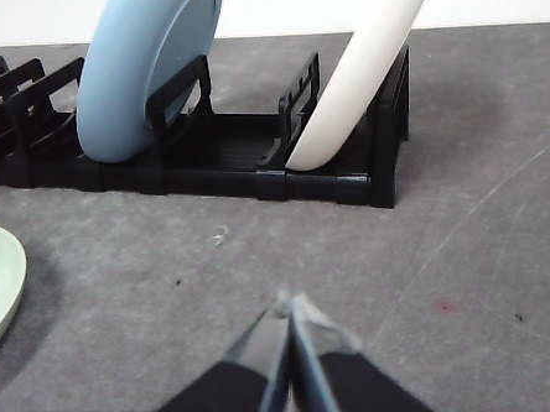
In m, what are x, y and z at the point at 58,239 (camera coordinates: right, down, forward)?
(-0.154, 0.024, 0.406)

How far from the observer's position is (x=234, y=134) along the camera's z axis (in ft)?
1.650

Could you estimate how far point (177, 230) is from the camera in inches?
15.62

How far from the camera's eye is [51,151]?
48.6 centimetres

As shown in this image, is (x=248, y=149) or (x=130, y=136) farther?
(x=248, y=149)

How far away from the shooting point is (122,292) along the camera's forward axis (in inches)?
13.63

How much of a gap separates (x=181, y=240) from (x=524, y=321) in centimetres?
22.0

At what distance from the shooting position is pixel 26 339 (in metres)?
0.322

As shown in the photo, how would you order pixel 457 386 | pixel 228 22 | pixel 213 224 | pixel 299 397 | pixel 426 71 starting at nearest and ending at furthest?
pixel 299 397, pixel 457 386, pixel 213 224, pixel 426 71, pixel 228 22

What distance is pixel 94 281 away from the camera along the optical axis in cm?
36.0

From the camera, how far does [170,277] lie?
35.2 cm

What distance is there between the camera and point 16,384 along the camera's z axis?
0.294 metres

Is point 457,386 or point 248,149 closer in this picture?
point 457,386

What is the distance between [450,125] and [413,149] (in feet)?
0.179

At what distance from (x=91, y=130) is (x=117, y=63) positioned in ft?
0.185

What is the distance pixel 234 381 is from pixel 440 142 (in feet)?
1.328

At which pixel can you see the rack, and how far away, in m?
(222, 161), 0.465 m

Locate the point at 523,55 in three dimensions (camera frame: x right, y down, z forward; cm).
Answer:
(27.0, -16.4, 60.0)
